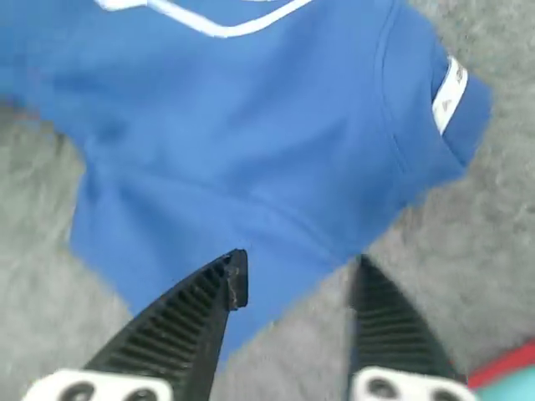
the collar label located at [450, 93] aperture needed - 0.014 m
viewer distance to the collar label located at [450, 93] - 0.206 m
